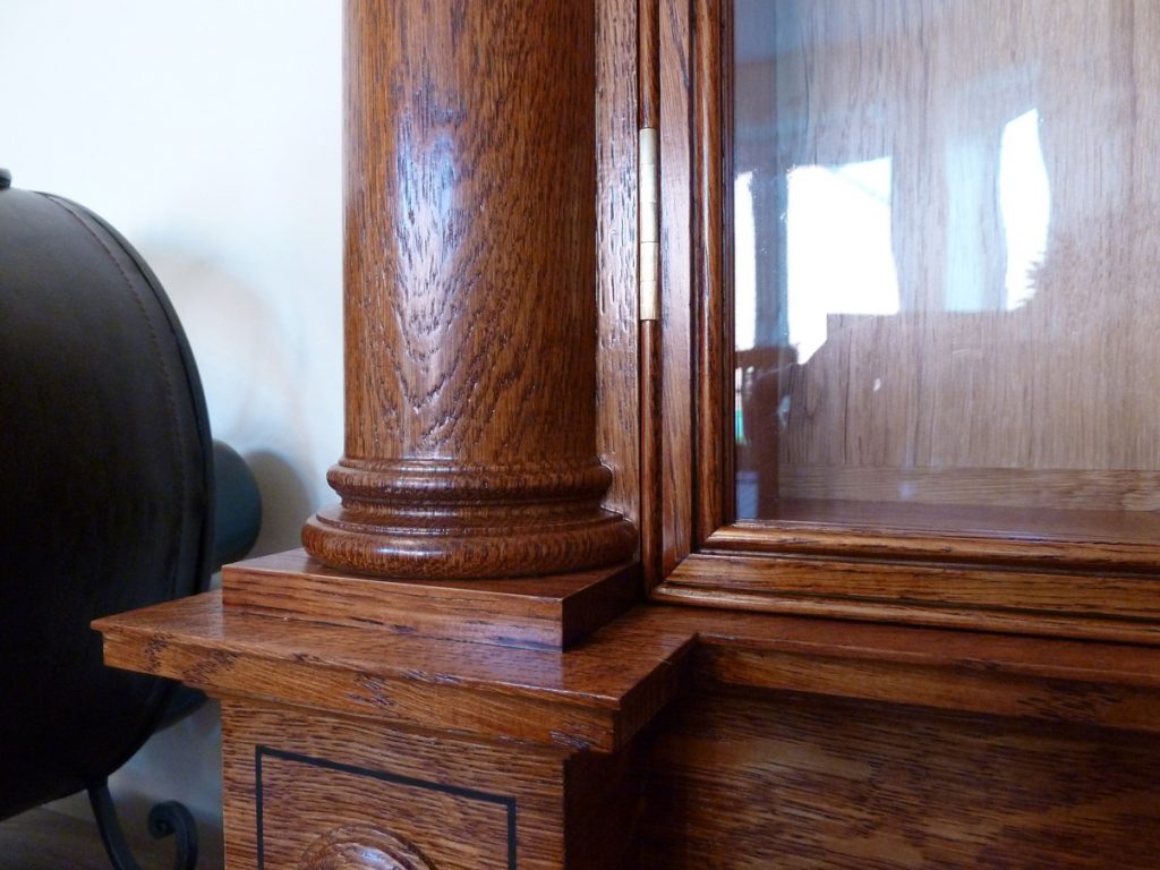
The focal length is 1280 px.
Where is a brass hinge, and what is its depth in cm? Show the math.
Position in the image: (648, 224)
Edges: (648, 127), (650, 320)
Size in the image = √((650 - 648)² + (320 - 127)²) = 193 px
Physical size ≈ 6.8 cm
Depth = focal length · physical size / size in the image = 1280 · 6.8 / 193 = 45.1 cm
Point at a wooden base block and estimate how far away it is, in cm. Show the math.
Position in the image: (434, 602)
Edges: (222, 588), (625, 610)
Size in the image = √((625 - 222)² + (610 - 588)²) = 404 px
Physical size ≈ 13.1 cm
Depth = focal length · physical size / size in the image = 1280 · 13.1 / 404 = 41.5 cm
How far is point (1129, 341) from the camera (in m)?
0.442
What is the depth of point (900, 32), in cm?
46.8
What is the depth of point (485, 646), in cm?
40.0
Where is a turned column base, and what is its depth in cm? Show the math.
Position in the image: (467, 521)
Edges: (306, 521), (633, 528)
Size in the image = √((633 - 306)² + (528 - 521)²) = 327 px
Physical size ≈ 11.0 cm
Depth = focal length · physical size / size in the image = 1280 · 11.0 / 327 = 43.1 cm
